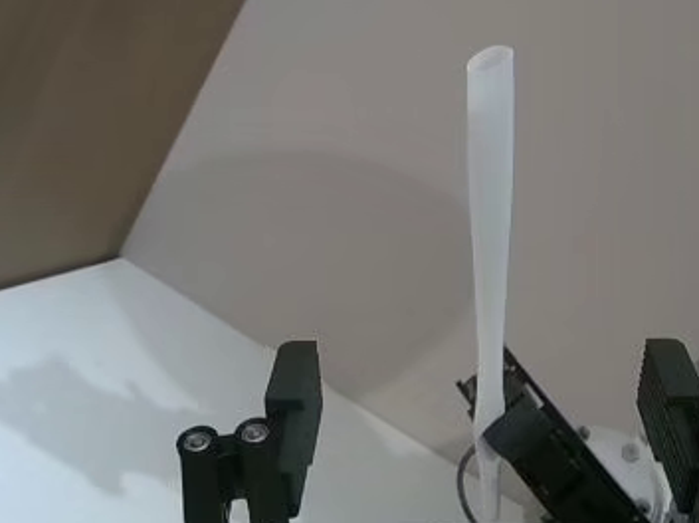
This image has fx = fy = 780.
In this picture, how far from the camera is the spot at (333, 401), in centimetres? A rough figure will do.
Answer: 81 cm.
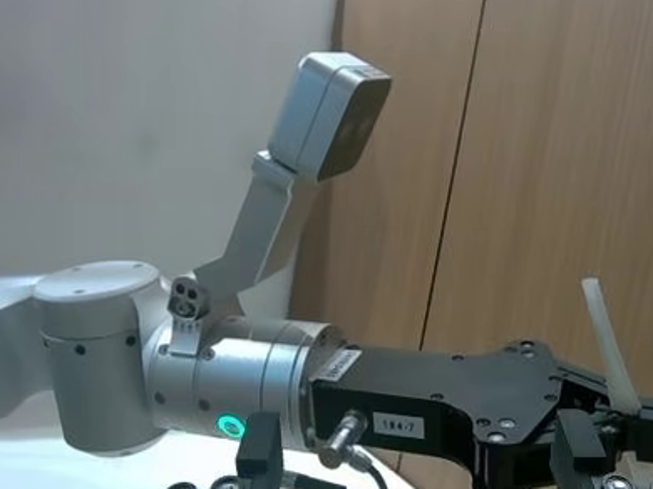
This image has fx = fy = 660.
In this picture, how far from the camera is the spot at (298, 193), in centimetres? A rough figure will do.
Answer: 26 cm.
